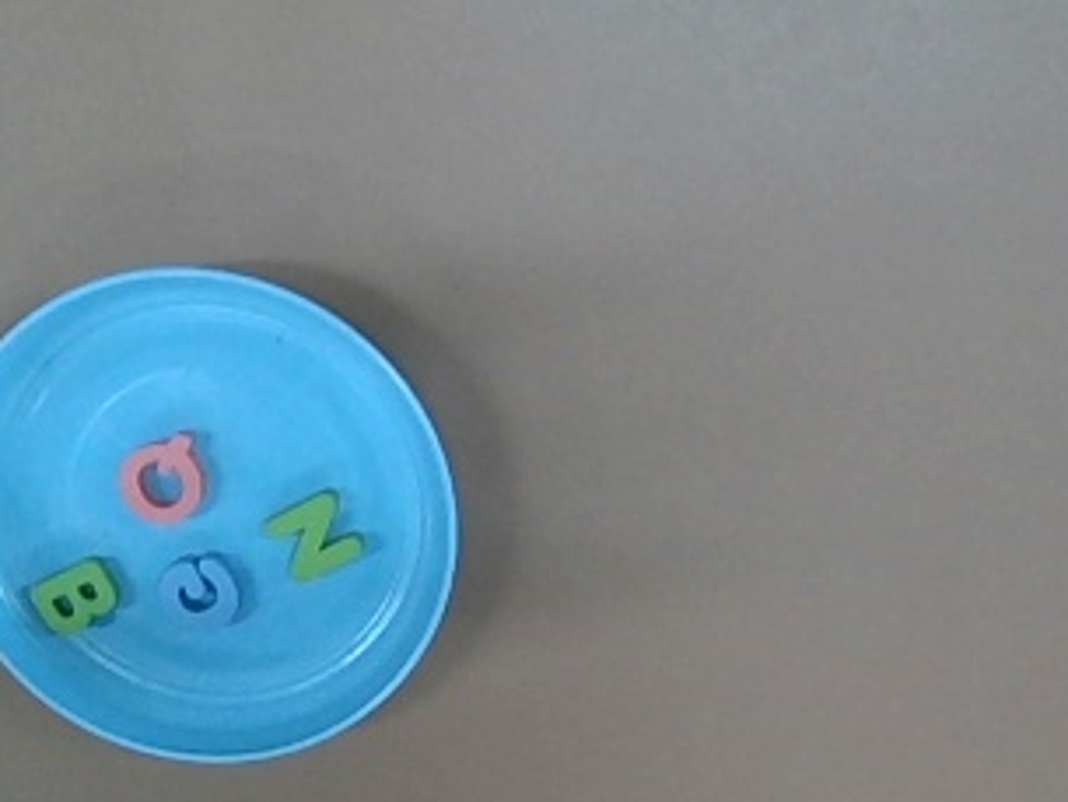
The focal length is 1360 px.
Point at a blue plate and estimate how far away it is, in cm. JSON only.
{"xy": [194, 481], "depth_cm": 53.3}
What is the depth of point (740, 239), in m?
0.524
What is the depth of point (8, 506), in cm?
53.3
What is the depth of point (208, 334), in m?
0.522
